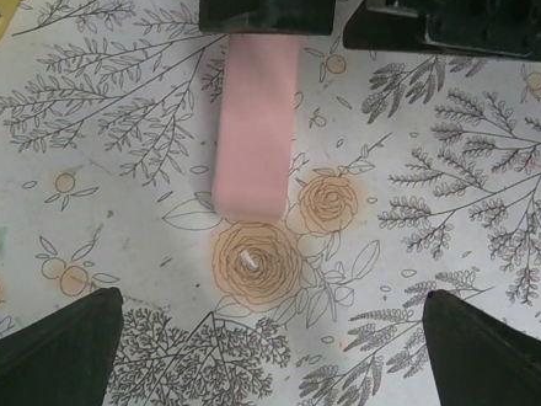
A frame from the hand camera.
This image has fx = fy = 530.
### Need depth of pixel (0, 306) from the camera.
218mm.

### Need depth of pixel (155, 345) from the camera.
222mm.

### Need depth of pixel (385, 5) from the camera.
129mm.

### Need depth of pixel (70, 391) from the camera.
113mm.

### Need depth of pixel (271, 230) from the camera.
234mm.

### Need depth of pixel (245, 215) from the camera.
222mm.

